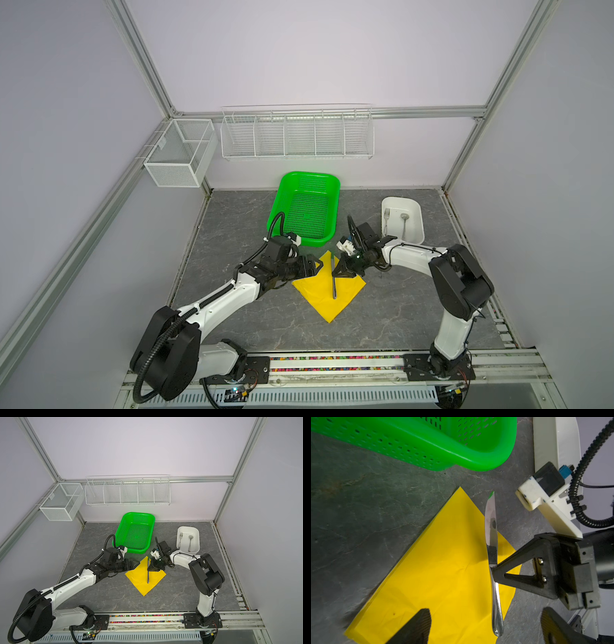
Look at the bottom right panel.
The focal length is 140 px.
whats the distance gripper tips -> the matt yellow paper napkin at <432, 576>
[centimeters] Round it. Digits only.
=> 11
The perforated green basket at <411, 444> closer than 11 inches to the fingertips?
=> Yes.
